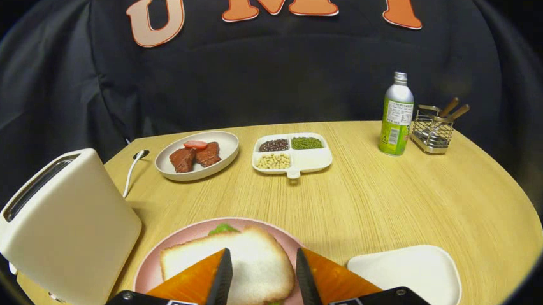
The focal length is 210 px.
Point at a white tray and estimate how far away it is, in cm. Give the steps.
Pixel: (307, 160)
Opposite edges: (252, 155), (331, 155)
Size in the image = 331 - 252 = 79 px
Physical size ≈ 17.3 cm
Distance from the camera = focal length * physical size / size in the image = 210 * 17.3 / 79 = 46.0 cm
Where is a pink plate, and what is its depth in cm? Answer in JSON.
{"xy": [143, 279], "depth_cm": 17.6}
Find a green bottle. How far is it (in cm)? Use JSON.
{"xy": [398, 107], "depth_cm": 34.5}
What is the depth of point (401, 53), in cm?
48.4
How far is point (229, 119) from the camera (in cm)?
78.0
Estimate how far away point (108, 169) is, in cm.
50.7
